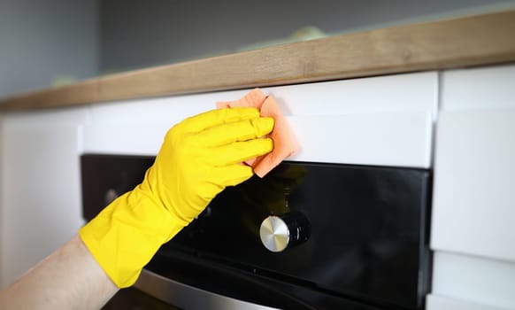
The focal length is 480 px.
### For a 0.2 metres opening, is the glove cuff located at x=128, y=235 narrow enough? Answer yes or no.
Yes.

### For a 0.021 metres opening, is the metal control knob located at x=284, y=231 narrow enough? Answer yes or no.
No.

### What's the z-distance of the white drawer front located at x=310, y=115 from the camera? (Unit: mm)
595 millimetres, roughly.

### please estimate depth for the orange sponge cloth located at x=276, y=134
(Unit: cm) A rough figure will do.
That's 60 centimetres.

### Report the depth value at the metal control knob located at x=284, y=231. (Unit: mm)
562 millimetres.

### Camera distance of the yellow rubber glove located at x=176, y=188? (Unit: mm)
The camera is 584 millimetres from the yellow rubber glove located at x=176, y=188.

